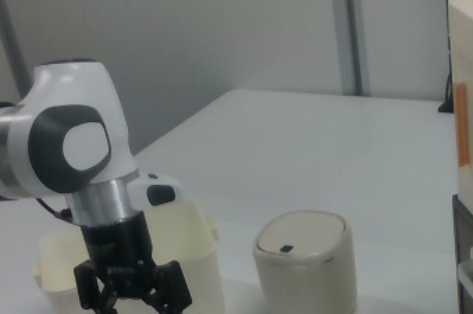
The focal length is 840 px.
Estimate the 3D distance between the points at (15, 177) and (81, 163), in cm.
6.5
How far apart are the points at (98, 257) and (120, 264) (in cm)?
2.7
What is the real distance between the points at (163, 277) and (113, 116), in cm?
19.1
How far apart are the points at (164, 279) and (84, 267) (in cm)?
12.5
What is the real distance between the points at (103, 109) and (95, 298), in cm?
26.2
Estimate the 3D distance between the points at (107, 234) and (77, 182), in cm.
10.2
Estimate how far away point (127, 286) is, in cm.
100.8
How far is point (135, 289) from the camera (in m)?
1.01
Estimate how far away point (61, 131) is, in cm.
84.3
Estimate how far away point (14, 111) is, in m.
0.85
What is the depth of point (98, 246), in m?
0.98
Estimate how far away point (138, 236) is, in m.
0.99
